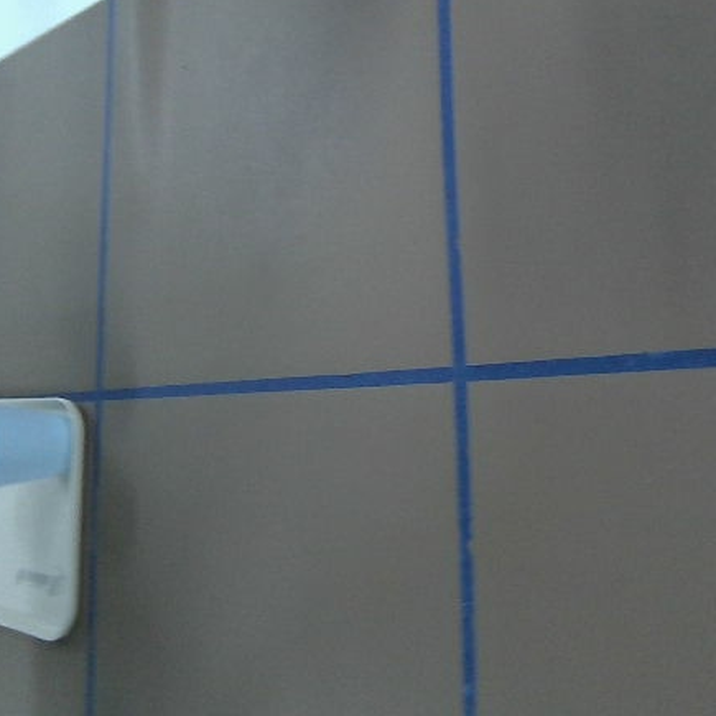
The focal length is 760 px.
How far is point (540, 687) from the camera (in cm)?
41.6
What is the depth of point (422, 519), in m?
0.475
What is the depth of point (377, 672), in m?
0.483
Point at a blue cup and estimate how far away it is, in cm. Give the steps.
Position in the image: (9, 445)
Endpoints: (13, 407), (13, 483)
Apparent size = 483 - 407 = 76 px
Real size ≈ 6.7 cm
Distance = focal length · real size / apparent size = 760 · 6.7 / 76 = 67.0 cm
